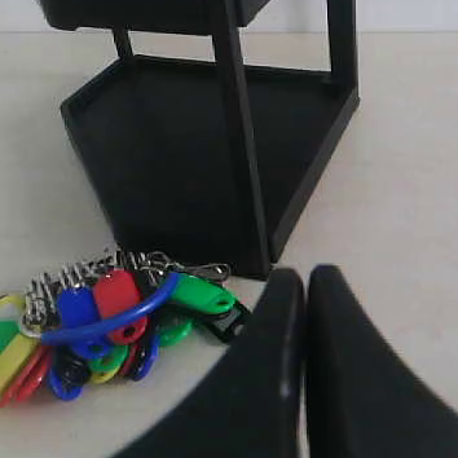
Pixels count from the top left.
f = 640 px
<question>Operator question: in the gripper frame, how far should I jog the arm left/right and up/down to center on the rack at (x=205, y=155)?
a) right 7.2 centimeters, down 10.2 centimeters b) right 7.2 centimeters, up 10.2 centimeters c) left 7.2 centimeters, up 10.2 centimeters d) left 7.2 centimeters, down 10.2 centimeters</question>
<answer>d</answer>
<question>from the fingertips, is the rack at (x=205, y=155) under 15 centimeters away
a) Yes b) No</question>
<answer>b</answer>
